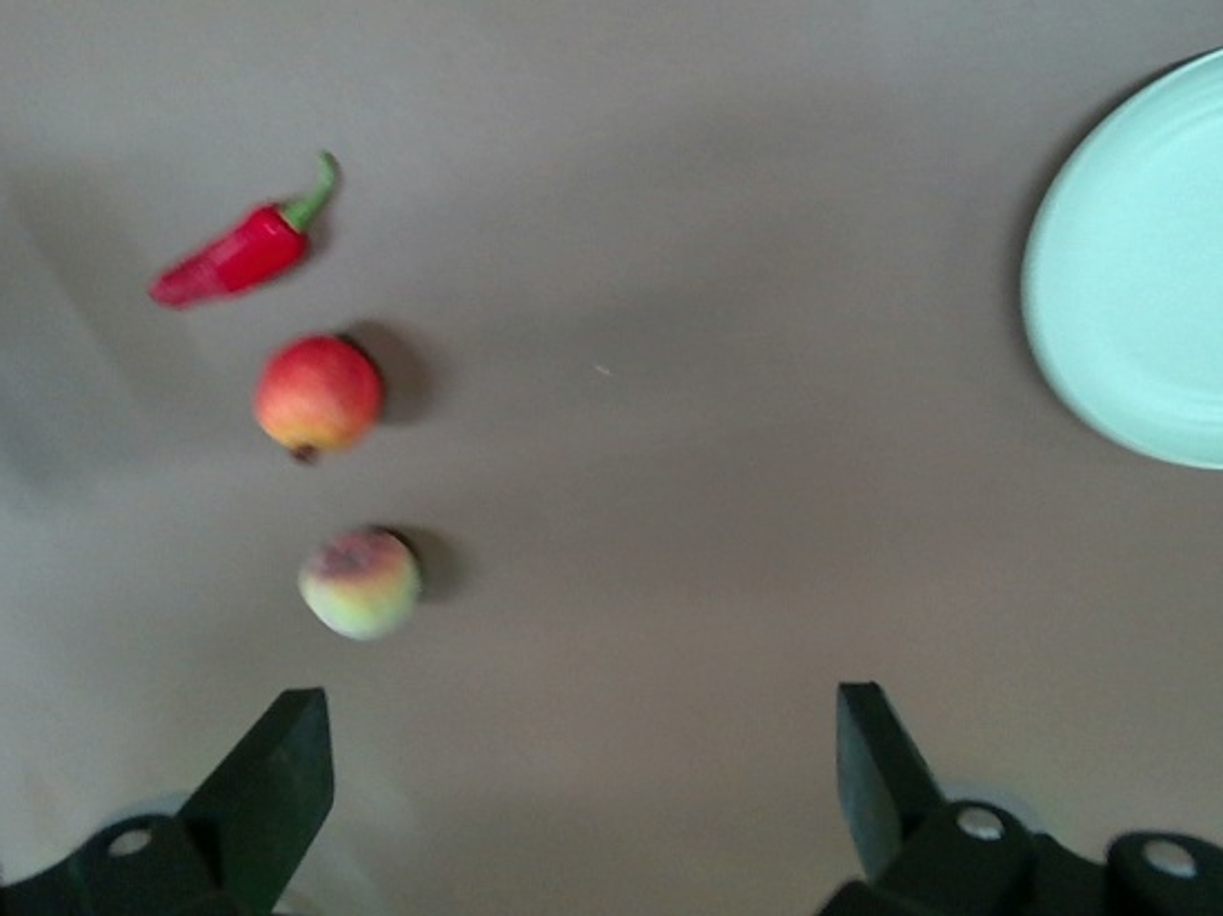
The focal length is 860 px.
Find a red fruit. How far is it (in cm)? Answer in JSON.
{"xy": [321, 392], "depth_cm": 54.6}
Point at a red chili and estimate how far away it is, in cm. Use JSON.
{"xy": [236, 256], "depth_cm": 55.3}
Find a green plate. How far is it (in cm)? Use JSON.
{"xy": [1215, 261], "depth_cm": 44.5}
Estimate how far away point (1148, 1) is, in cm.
41.5
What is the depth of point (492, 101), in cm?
51.2
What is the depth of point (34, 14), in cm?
56.1
